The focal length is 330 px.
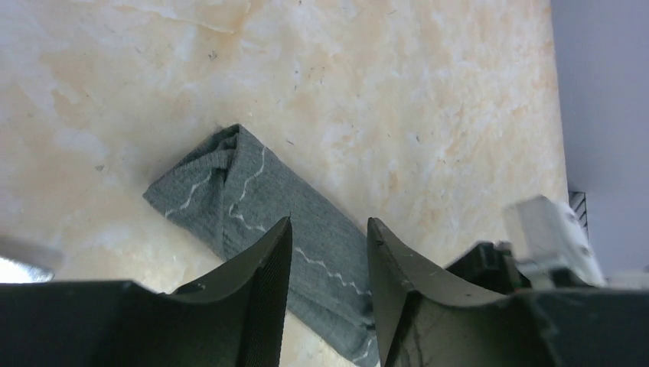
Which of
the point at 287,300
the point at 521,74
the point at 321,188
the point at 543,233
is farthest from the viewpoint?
the point at 521,74

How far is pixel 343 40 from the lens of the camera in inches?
11.39

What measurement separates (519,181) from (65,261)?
0.552 metres

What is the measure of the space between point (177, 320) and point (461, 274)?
237mm

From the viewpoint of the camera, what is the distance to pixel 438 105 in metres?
0.375

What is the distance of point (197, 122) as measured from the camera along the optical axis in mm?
224

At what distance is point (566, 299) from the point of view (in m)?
0.033

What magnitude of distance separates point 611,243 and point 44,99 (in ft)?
3.010

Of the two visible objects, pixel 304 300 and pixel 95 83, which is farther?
pixel 304 300

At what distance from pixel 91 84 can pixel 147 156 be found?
49 millimetres

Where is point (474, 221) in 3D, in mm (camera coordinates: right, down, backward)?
(195, 51, -443)

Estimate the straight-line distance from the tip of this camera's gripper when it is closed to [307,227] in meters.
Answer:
0.116

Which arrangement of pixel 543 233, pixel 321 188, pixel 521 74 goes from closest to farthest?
pixel 543 233 < pixel 321 188 < pixel 521 74

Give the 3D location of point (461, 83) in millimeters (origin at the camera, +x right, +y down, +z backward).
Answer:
(160, -121, -398)

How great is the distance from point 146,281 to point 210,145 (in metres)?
0.098

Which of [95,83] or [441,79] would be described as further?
[441,79]

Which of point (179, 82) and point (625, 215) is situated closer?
point (179, 82)

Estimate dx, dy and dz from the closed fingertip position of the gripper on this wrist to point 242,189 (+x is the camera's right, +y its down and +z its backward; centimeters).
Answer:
(-5.9, -1.5, -7.4)

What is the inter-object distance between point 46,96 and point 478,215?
455mm

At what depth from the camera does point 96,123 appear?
0.190 m

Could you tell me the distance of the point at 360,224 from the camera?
0.320m

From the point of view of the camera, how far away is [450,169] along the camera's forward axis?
39.9cm

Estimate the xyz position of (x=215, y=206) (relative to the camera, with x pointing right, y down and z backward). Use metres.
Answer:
(-0.072, 0.014, -0.209)

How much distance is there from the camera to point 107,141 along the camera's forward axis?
194 mm

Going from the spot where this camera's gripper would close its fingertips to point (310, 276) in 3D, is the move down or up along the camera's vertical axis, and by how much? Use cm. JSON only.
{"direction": "down", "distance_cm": 5.6}

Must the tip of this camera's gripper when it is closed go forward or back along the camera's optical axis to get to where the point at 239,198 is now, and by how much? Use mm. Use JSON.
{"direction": "forward", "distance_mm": 74}

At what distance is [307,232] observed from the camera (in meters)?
0.263
